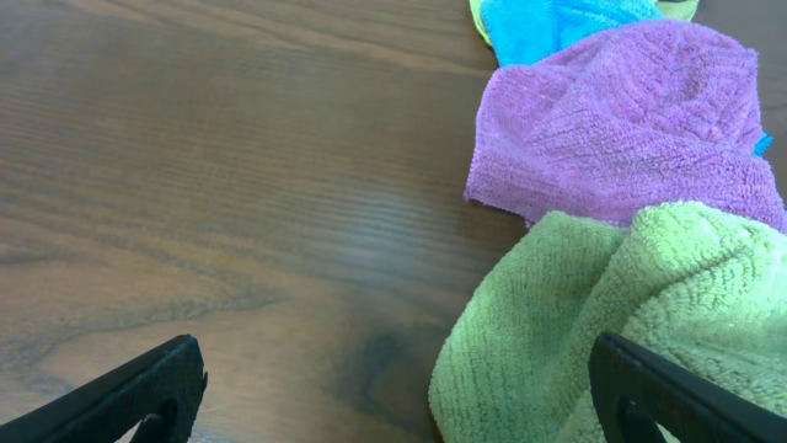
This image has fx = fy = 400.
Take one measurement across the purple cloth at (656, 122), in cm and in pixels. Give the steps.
Physical size ≈ 16.1 cm
Edges: (477, 117), (760, 126)
Apparent size = √((760 − 477)² + (126 − 117)²) = 283 px
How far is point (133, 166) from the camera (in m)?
0.218
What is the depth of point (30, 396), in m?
0.159
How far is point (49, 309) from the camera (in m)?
0.176
